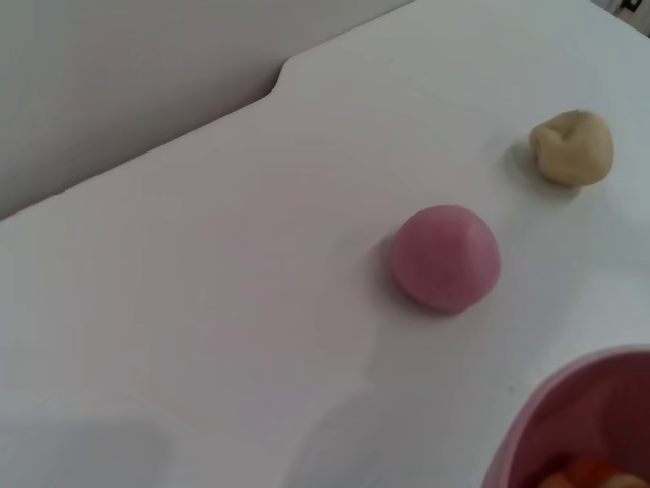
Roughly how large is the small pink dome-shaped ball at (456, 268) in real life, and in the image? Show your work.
Physical size ≈ 6.1 cm
Edges: (408, 220), (483, 296)
Apparent size = √((483 − 408)² + (296 − 220)²) = 107 px
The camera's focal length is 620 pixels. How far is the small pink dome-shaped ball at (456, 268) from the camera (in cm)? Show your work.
Depth = focal length × physical size / apparent size = 620 × 6.1 / 107 = 35.3 cm
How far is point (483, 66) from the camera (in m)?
0.549
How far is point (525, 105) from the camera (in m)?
0.524
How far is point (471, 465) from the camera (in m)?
0.312
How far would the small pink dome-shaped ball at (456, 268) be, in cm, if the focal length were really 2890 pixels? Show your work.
Depth = focal length × physical size / apparent size = 2890 × 6.1 / 107 = 164.8 cm
